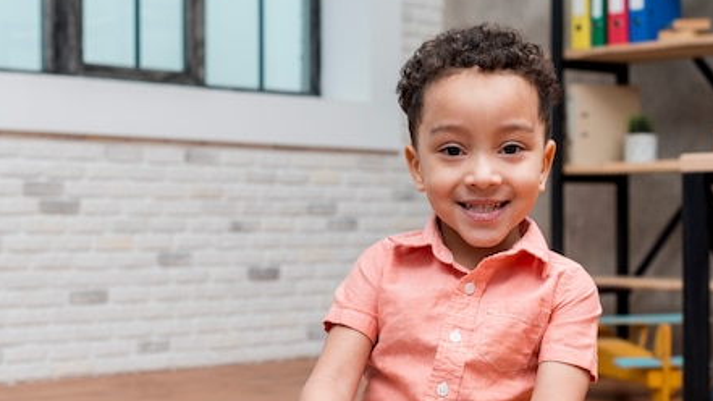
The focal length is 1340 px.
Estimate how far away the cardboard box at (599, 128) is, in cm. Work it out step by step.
Endpoints: (601, 83), (601, 164)
Actual size ≈ 23.4 cm
Size in pixels = 164 - 83 = 81 px
Depth = focal length · actual size / size in pixels = 1340 · 23.4 / 81 = 387.1 cm
